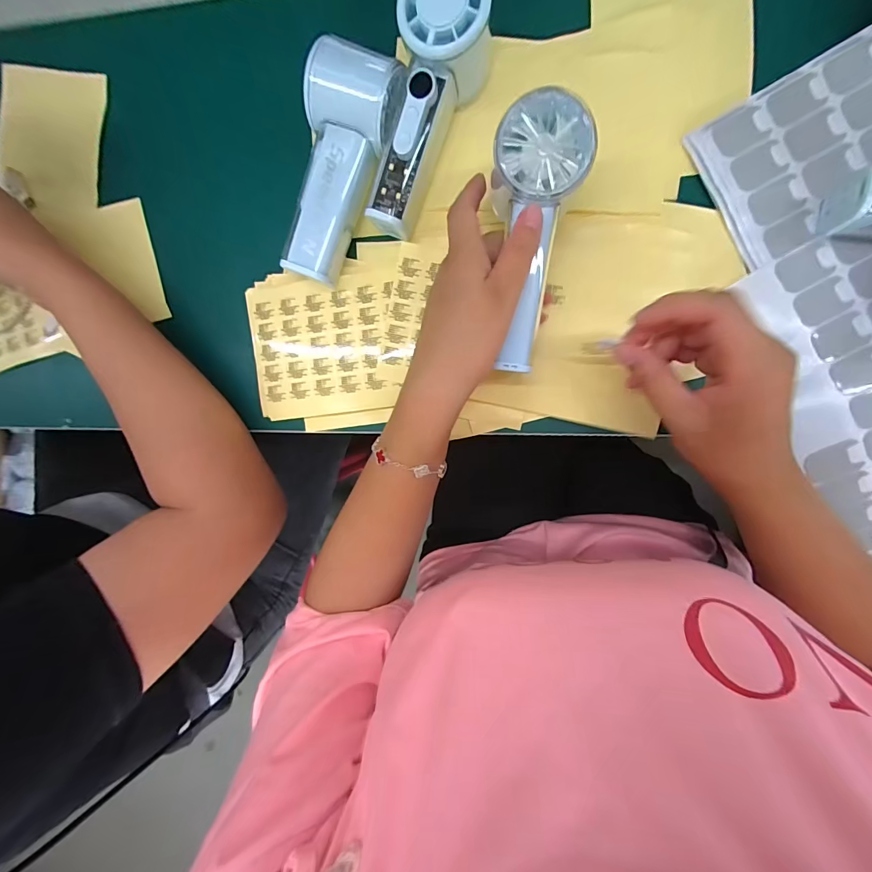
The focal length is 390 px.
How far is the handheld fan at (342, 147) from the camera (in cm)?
27.9
